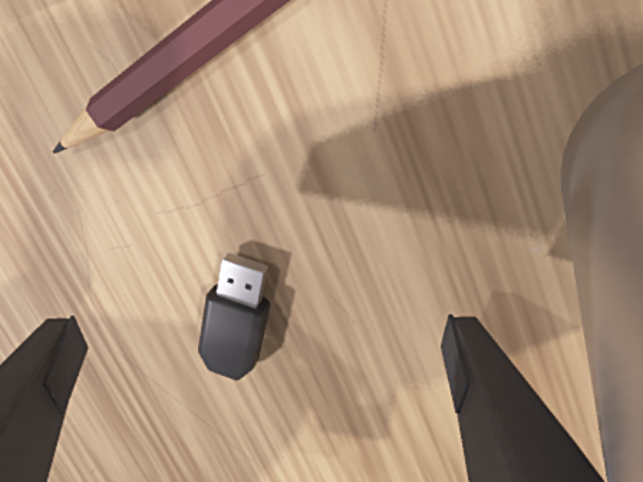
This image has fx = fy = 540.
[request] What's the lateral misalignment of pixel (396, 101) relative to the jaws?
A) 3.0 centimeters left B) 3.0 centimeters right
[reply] B
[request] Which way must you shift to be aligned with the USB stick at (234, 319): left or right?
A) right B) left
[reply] B
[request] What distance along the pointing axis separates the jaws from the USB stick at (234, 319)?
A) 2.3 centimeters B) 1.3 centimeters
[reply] A
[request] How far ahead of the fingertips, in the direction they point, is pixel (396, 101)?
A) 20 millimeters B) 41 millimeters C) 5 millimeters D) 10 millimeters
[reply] B
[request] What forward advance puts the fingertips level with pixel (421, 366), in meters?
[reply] 0.016 meters.
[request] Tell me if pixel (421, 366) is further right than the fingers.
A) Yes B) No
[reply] A
